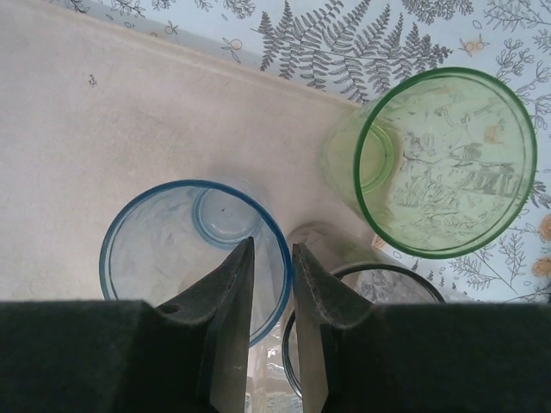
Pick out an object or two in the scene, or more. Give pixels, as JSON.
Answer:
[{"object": "blue glass", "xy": [163, 249]}, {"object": "green glass", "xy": [439, 163]}]

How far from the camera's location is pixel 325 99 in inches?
10.72

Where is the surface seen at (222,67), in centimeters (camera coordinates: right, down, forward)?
(-4.3, -10.7, 26.3)

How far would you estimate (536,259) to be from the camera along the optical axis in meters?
0.315

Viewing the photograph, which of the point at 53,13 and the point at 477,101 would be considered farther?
the point at 53,13

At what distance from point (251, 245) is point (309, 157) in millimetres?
154

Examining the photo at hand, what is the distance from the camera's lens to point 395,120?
25.9 centimetres

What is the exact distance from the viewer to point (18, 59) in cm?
25.2

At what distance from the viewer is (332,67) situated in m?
0.272

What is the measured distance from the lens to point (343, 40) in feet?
0.881

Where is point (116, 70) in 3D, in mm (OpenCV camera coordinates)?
(-124, -103, 258)

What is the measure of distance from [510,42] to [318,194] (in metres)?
0.202

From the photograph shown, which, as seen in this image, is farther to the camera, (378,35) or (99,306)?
(378,35)

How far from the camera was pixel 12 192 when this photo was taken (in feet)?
0.881

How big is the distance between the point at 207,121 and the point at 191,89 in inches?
1.08

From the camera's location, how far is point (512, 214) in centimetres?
15.2

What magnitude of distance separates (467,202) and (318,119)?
0.459ft

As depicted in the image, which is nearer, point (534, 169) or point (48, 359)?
point (48, 359)
